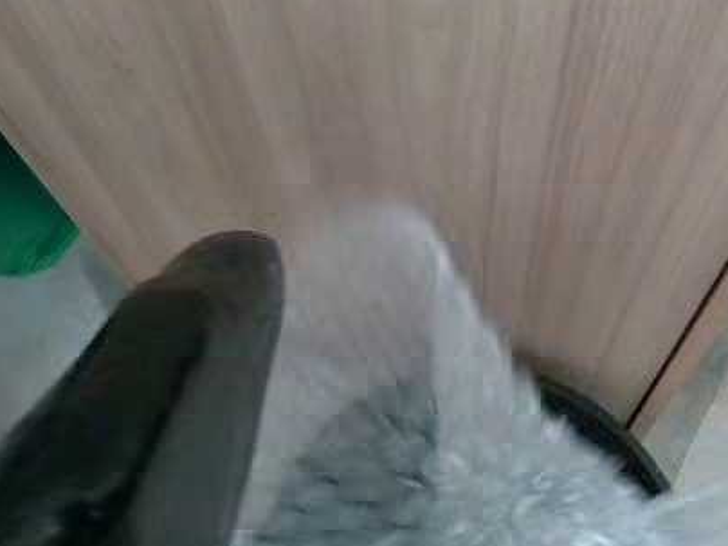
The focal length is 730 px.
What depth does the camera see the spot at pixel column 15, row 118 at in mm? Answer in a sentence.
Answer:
I'd say 566 millimeters.
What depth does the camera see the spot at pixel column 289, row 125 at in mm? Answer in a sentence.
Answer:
I'd say 431 millimeters.
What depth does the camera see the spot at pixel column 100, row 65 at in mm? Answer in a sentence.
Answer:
I'd say 452 millimeters.
